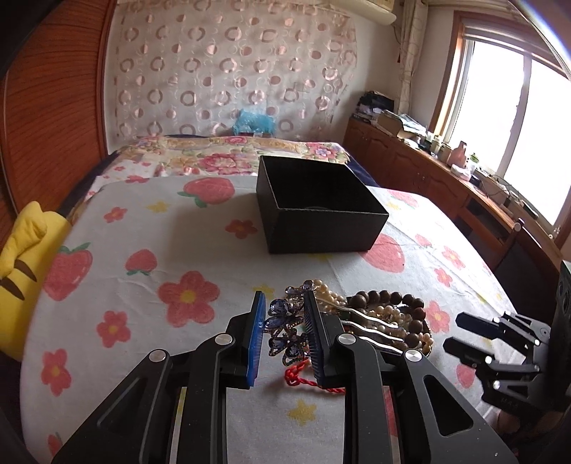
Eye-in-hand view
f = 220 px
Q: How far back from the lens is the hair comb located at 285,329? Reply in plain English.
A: The estimated depth of the hair comb located at 285,329 from the camera is 11.5 cm.
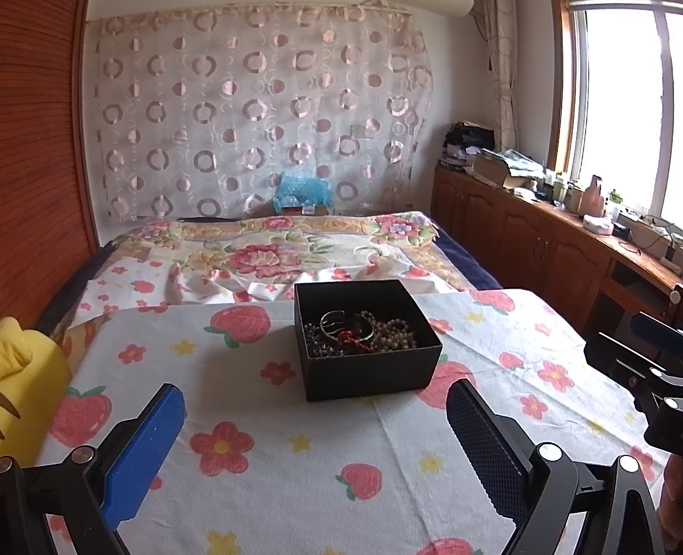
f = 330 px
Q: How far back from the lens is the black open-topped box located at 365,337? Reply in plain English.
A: The estimated depth of the black open-topped box located at 365,337 from the camera is 33.6 cm.
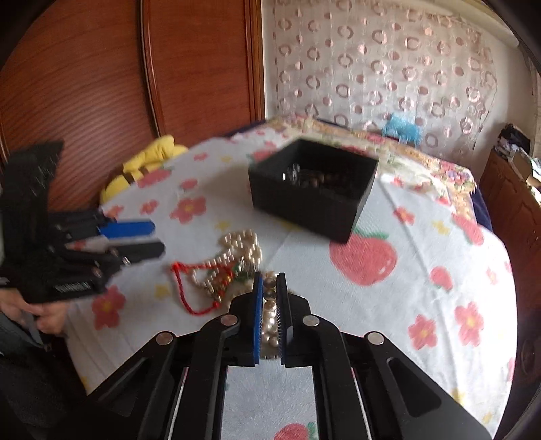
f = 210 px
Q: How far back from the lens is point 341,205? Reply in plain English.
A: The estimated depth of point 341,205 from the camera is 18.5 cm.
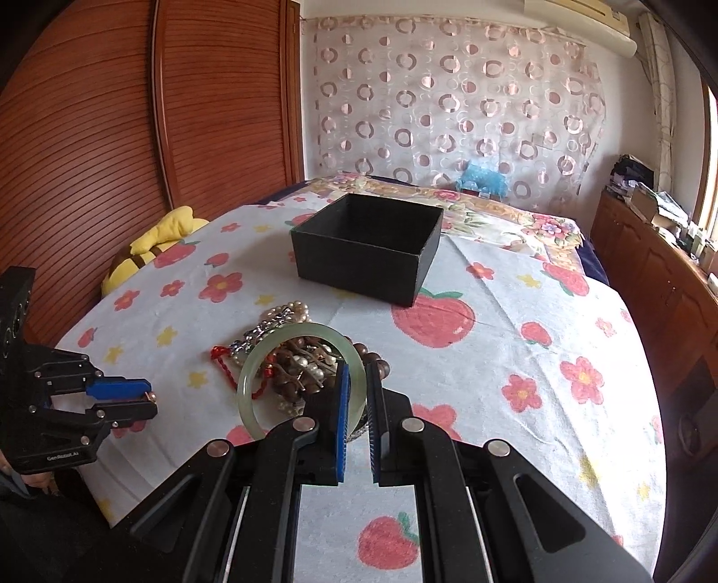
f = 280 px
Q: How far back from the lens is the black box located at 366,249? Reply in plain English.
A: The estimated depth of the black box located at 366,249 from the camera is 23.3 cm.
